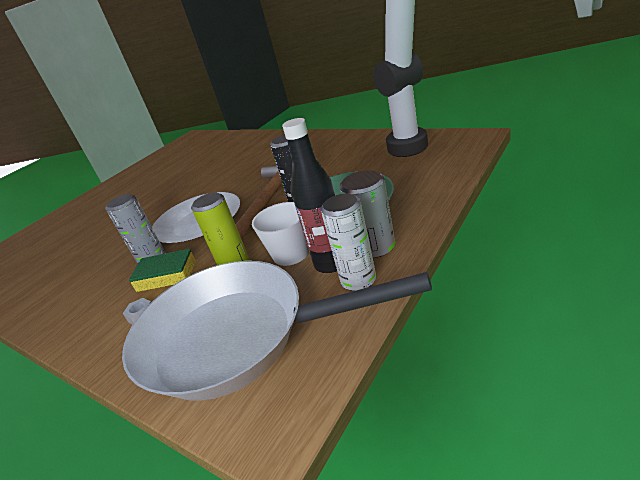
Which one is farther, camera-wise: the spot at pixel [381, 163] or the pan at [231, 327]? The spot at pixel [381, 163].
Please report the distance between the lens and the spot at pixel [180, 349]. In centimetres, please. About 60.6 cm.
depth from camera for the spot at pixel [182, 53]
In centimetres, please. About 377.9 cm.
